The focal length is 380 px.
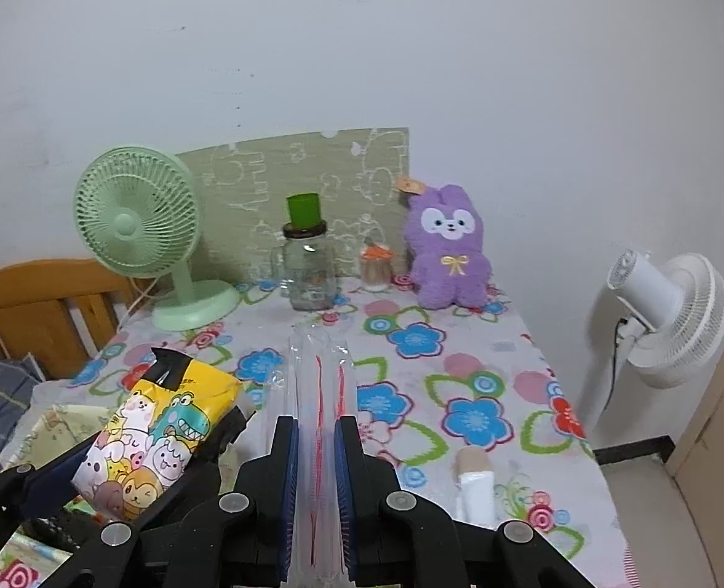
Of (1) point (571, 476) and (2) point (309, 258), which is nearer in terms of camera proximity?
(1) point (571, 476)

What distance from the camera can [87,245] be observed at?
1.618ft

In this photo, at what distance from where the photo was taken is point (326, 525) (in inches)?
4.58

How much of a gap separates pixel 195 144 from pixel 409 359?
54.8 cm

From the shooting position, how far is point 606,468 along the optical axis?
1047 mm

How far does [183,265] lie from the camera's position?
618 millimetres

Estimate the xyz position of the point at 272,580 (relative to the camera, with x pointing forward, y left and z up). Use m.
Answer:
(0.058, 0.016, -0.057)

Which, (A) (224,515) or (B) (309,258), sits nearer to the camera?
(A) (224,515)

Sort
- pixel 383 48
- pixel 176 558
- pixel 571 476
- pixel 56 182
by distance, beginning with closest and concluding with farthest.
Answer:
pixel 176 558 → pixel 571 476 → pixel 383 48 → pixel 56 182

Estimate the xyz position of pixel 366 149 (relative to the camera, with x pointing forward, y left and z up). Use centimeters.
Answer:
(65.0, -1.4, 26.1)

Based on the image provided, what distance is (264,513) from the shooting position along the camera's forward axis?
0.07m

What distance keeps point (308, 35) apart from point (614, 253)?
29.97 inches

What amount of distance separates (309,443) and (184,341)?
50.8 centimetres

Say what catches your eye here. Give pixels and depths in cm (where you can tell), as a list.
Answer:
- white fan [673,317]
- white tube [473,489]: 29.2 cm

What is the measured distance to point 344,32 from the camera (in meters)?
0.55

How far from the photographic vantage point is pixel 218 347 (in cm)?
54.1

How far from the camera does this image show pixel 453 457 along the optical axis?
1.118 feet

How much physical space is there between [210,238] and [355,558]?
29.26 inches
